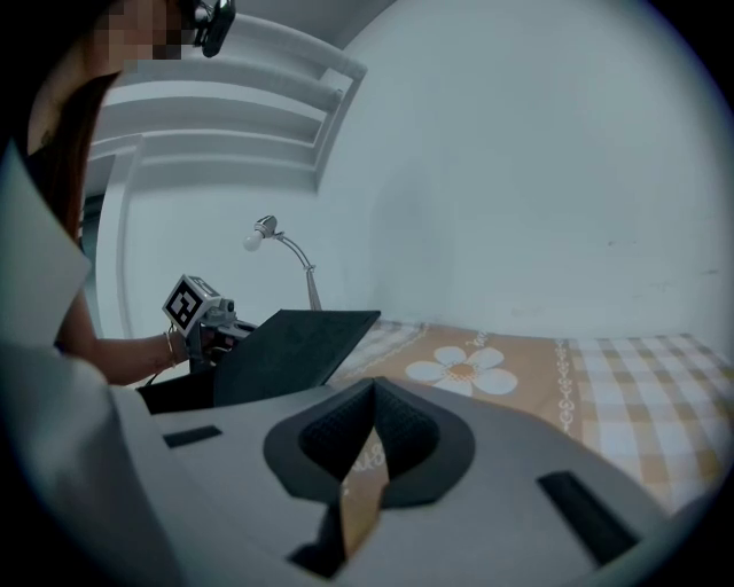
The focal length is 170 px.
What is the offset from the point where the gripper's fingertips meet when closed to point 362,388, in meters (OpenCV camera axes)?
(0.002, 0.003, -0.013)

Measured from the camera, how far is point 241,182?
628 mm

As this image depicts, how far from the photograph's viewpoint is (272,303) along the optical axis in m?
0.722

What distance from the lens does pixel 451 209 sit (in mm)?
391

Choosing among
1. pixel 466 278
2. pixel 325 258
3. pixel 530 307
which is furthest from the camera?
pixel 325 258

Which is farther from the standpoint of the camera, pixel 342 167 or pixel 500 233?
pixel 342 167

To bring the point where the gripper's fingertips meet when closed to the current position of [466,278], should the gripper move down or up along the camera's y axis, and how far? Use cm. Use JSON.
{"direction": "up", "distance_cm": 8.8}

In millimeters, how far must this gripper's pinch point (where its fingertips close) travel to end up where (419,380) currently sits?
193

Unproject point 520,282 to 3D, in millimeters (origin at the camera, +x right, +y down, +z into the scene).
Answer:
(319, -21, 305)

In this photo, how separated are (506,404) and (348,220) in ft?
2.444

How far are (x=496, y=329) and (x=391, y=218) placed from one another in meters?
0.439

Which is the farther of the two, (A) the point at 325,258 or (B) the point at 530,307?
(A) the point at 325,258

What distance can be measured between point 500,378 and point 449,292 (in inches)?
10.37

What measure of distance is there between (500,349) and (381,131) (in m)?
0.750

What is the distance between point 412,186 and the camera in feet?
1.494

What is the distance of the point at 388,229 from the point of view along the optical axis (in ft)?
1.807

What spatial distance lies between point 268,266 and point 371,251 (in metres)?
0.479

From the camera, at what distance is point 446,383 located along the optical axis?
0.232 m

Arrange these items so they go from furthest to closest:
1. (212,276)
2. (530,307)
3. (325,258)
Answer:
(325,258) → (212,276) → (530,307)

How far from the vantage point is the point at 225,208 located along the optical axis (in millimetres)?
592

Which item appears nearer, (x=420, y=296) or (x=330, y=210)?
(x=420, y=296)

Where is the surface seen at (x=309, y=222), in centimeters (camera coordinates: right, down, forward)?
(-33.2, -36.8, 84.9)

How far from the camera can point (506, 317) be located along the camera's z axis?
335 millimetres

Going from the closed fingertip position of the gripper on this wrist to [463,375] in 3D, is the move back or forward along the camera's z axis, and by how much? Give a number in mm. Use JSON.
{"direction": "forward", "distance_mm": 133}

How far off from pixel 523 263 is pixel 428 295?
0.843 feet

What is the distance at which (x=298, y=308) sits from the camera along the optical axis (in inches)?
31.46

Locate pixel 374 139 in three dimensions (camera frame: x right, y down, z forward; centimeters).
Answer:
(0.9, -56.6, 51.6)
